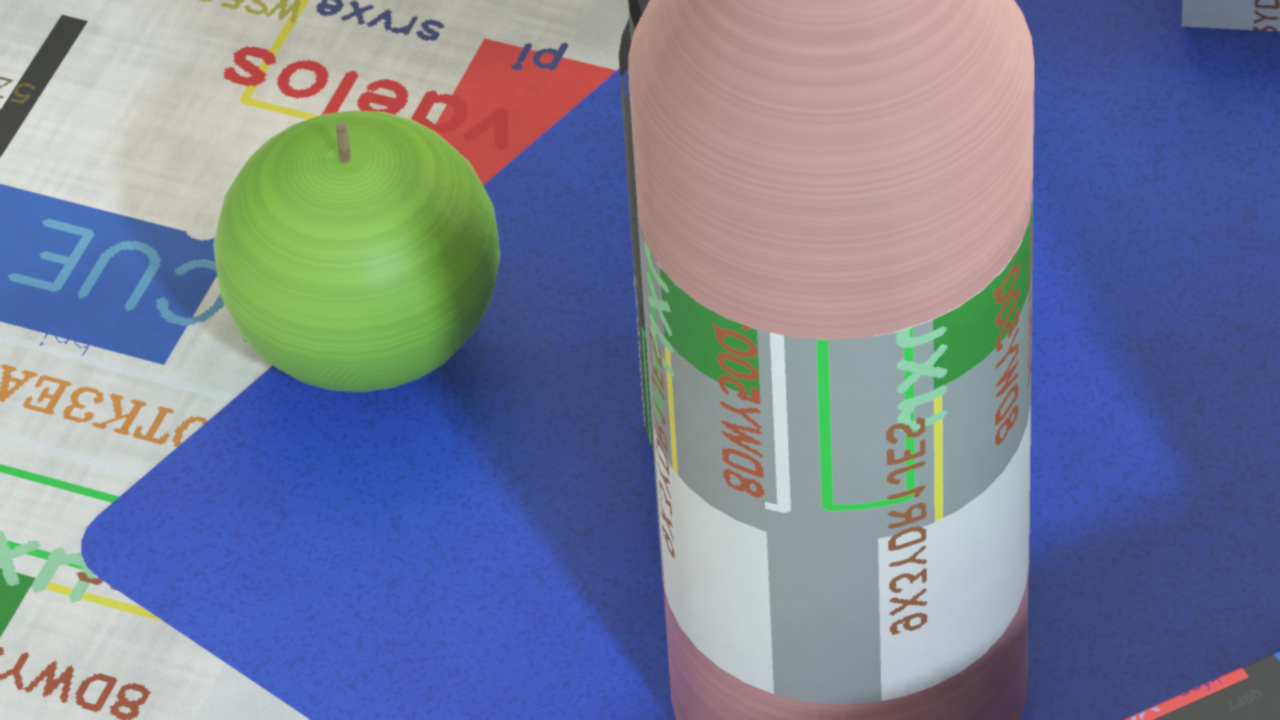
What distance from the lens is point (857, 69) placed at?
958mm

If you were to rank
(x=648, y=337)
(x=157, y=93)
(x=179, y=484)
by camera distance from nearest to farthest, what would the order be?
(x=648, y=337) → (x=179, y=484) → (x=157, y=93)

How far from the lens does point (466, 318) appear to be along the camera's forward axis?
3.841 ft

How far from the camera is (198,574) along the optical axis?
1.16 metres

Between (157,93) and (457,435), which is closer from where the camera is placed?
(457,435)

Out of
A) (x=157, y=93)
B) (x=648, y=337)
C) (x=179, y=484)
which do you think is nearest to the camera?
(x=648, y=337)

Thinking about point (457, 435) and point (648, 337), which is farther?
point (457, 435)

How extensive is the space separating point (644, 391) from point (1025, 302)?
0.15m

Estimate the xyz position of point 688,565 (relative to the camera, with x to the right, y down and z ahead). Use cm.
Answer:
(1.0, 4.1, 107.1)

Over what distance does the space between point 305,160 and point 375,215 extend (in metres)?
0.02

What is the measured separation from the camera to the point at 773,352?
1.00 meters

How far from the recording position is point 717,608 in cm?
107.0

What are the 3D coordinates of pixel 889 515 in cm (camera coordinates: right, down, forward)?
(4.9, 3.0, 103.5)

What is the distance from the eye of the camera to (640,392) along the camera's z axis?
3.904 feet

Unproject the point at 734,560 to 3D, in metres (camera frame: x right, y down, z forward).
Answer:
(0.019, 0.040, 1.054)

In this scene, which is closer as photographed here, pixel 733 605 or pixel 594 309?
pixel 733 605

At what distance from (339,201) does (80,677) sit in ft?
0.39

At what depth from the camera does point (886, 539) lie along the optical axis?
1040 mm

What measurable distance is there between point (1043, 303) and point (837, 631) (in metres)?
0.17

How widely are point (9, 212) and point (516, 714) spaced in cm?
19.5

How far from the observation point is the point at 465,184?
1169 millimetres

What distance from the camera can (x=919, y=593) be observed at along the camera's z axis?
1.05m

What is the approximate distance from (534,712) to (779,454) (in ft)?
0.43
